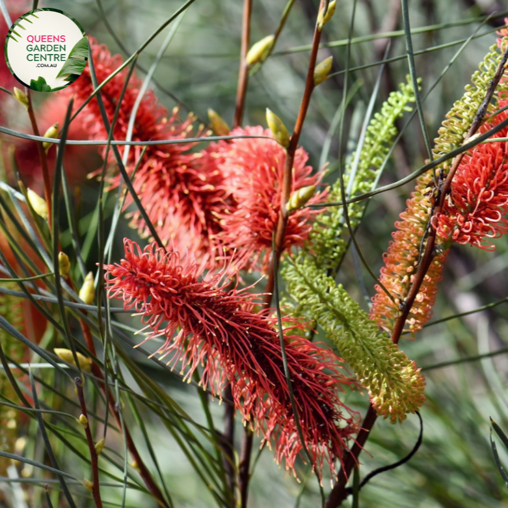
Q: Width of the red flower spike located at [239, 352] greater than 80 mm?
1: No
2: Yes
A: 1
Q: How long is the red flower spike located at [239, 352] physically?
1: 220 mm
2: 104 mm
A: 2
Q: Give me the range from the camera to the red flower spike located at [239, 352].
1: 277 mm
2: 136 mm
A: 1
